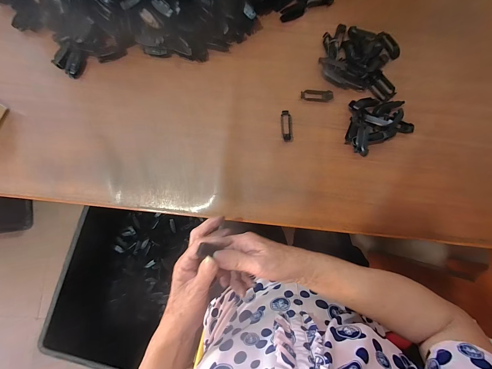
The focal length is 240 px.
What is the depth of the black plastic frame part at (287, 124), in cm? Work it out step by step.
Edge pixels: (285, 110), (287, 142)
Physical size ≈ 5.7 cm
Size in the image = √((287 - 285)² + (142 - 110)²) = 32 px
Depth = focal length × physical size / size in the image = 240 × 5.7 / 32 = 42.8 cm
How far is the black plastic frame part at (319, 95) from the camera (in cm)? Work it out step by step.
Edge pixels: (300, 94), (333, 96)
Physical size ≈ 6.0 cm
Size in the image = √((333 - 300)² + (96 - 94)²) = 33 px
Depth = focal length × physical size / size in the image = 240 × 6.0 / 33 = 43.6 cm
